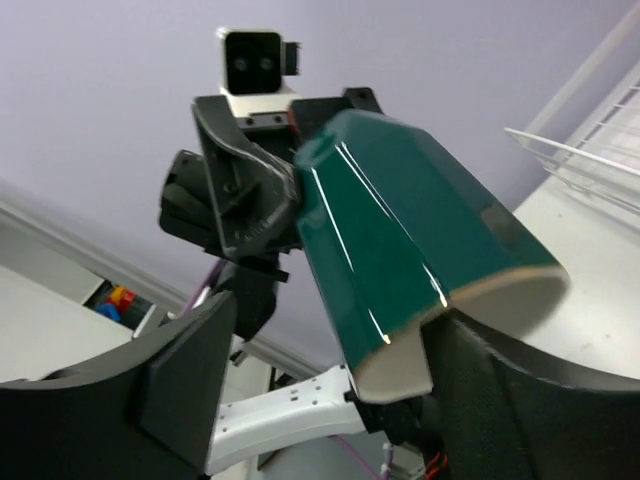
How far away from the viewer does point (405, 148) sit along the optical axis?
0.15 metres

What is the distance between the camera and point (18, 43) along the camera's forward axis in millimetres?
524

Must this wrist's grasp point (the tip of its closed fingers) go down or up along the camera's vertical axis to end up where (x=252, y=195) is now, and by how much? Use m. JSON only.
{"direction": "up", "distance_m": 0.046}

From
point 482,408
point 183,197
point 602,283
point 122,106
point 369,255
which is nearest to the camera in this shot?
point 482,408

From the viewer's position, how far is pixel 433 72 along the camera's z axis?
0.55 m

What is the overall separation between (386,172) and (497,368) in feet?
0.26

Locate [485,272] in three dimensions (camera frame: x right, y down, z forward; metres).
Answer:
(0.044, 0.007, 0.109)

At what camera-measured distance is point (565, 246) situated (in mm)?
488

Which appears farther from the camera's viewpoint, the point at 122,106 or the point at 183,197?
the point at 122,106

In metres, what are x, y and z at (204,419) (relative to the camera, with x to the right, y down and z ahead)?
(-0.036, 0.050, 0.113)

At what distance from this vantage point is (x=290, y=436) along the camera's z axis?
1.459 feet

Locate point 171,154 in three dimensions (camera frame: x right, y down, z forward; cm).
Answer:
(-24.1, -14.1, 60.2)

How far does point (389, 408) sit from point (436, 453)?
0.328ft

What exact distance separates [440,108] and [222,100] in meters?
0.42

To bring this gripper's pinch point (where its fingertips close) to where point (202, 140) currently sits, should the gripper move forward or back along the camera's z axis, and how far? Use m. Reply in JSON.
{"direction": "forward", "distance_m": 0.081}

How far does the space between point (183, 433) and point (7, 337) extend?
2932mm

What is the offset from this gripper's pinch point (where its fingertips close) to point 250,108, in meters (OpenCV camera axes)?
(-0.052, -0.113, 0.121)

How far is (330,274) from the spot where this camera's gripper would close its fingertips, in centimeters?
1.2

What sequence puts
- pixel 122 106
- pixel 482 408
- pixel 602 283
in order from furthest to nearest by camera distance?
pixel 122 106, pixel 602 283, pixel 482 408

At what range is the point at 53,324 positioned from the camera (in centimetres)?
249.8

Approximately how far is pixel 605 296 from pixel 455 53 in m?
0.36

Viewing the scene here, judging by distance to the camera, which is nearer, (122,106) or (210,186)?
(210,186)

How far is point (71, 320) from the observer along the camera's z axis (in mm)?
2584

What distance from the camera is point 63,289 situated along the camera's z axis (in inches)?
106.33

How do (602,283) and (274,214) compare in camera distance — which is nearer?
(274,214)

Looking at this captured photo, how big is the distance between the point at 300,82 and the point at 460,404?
52.9cm

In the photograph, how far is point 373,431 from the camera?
17.40 inches
